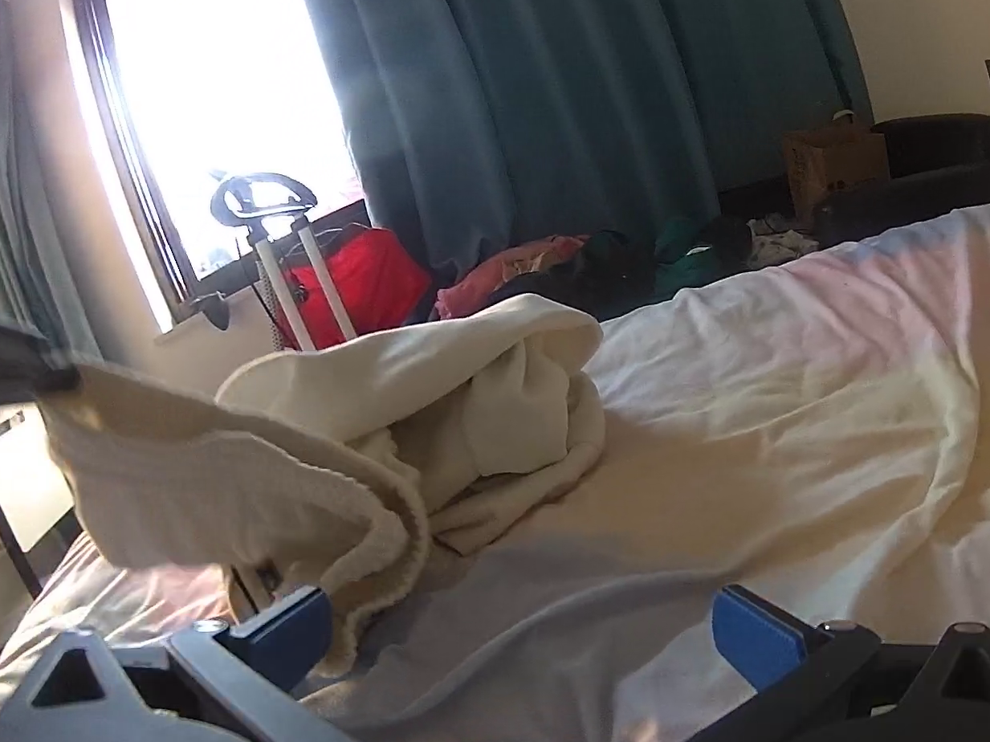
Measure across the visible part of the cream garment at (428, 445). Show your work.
Actual span ≈ 14.9 cm
Edge pixels: (400, 328), (453, 548)
Apparent span = sqrt((453 - 400)^2 + (548 - 328)^2) = 226 px
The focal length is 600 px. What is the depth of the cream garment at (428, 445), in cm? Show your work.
Depth = focal length * actual span / apparent span = 600 * 14.9 / 226 = 39.6 cm
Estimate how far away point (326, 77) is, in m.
1.311
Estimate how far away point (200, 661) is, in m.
0.075
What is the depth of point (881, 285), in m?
0.496
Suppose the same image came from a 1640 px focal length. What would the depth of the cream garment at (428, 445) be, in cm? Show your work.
Depth = focal length * actual span / apparent span = 1640 * 14.9 / 226 = 108.1 cm
